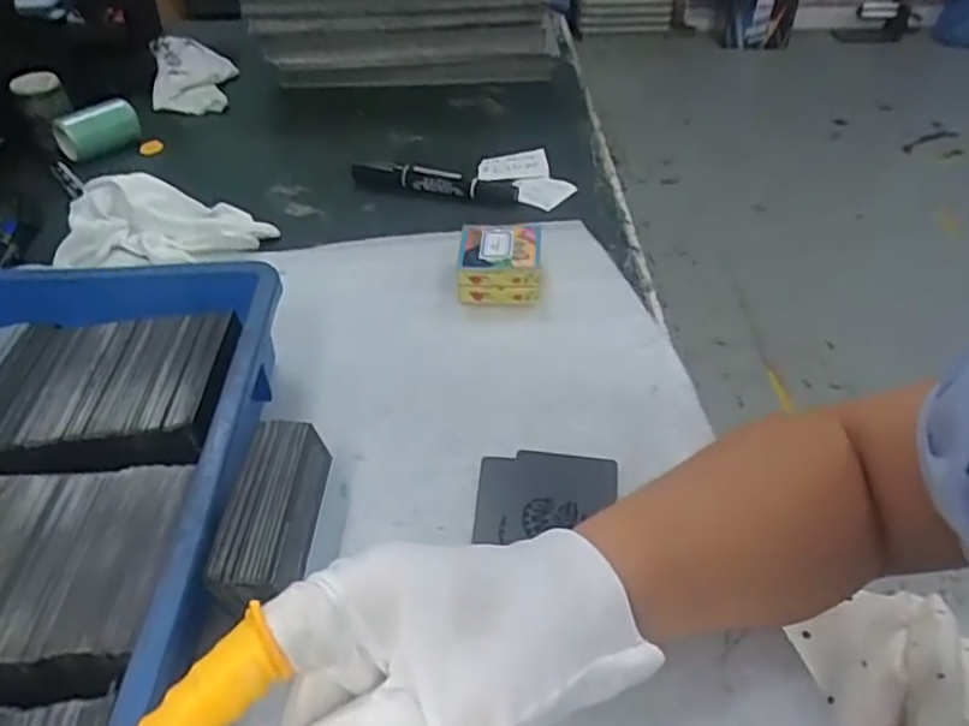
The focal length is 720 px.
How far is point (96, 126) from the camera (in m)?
0.64
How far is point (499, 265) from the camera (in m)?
0.48
